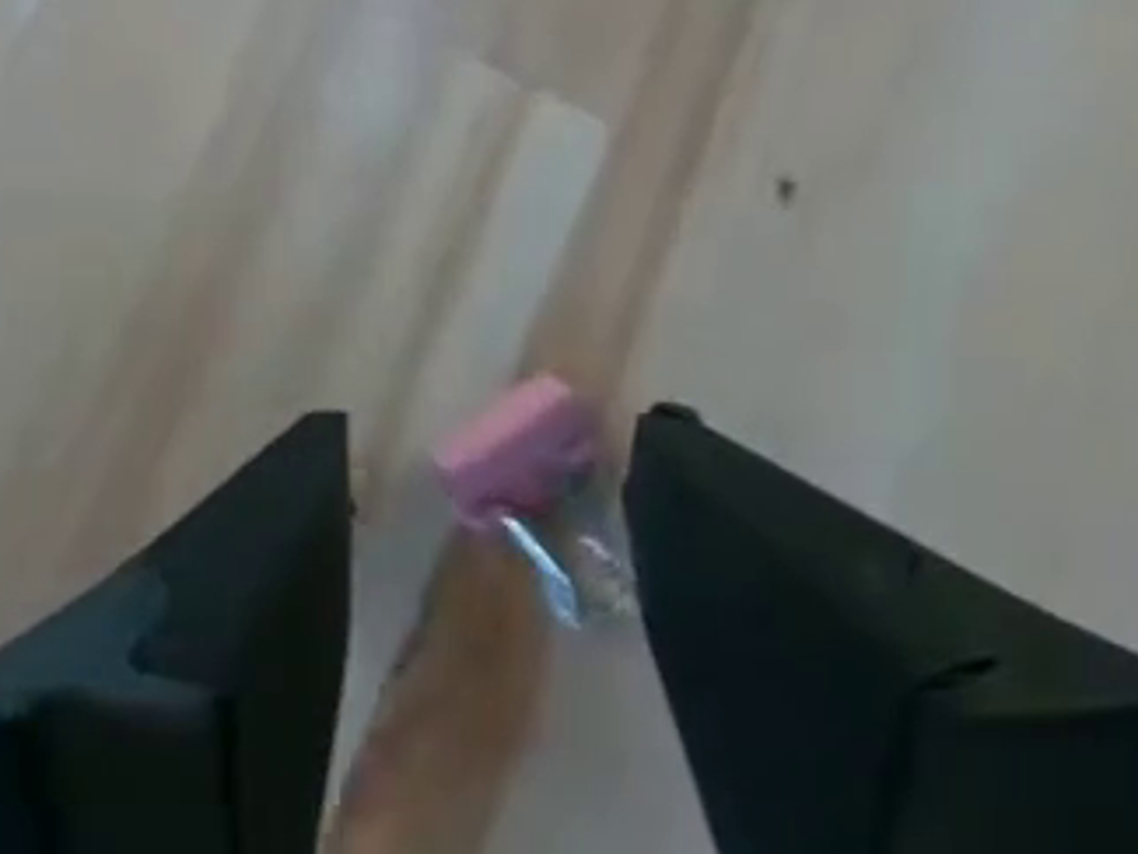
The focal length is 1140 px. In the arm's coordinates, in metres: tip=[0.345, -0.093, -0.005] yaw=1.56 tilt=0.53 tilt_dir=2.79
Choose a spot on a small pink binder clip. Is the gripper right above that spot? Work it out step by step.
Small pink binder clip: pixel (509, 460)
Where the gripper would land: (494, 465)
Offset right in the picture ~ 0.002 m
Offset up in the picture ~ 0.000 m
Picture right, in the arm's axes = (cos(yaw), sin(yaw)) = (cos(1.56), sin(1.56)) = (0.011, 1.000)
Picture up, in the arm's axes = (-sin(yaw), cos(yaw)) = (-1.000, 0.011)
Move = offset right * picture right + offset up * picture up = 0.002 * (0.011, 1.000) + 0.000 * (-1.000, 0.011) = (0.000, 0.002) m
Goal = tip + move = (0.345, -0.093) + (0.000, 0.002) = (0.345, -0.091) m
Length of the move = sqrt(0.000**2 + 0.002**2) = 0.002 m
Lined up (within 0.02 m)? 0.002 < 0.02, so yes
